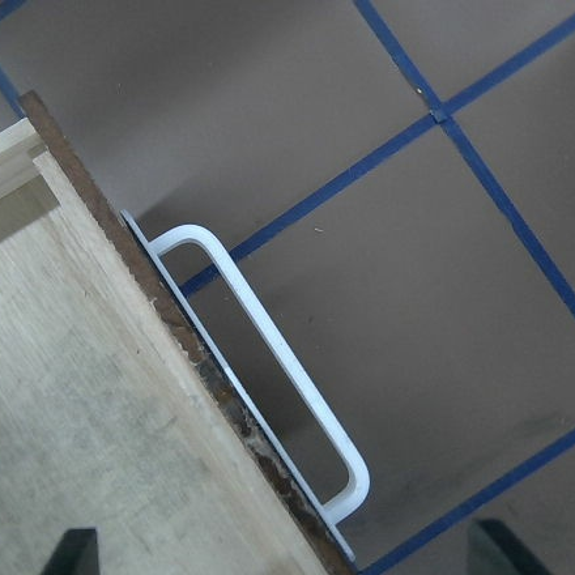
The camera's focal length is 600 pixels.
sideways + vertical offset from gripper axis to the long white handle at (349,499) right: 4.5 centimeters, down: 4.7 centimeters
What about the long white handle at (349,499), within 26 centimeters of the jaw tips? yes
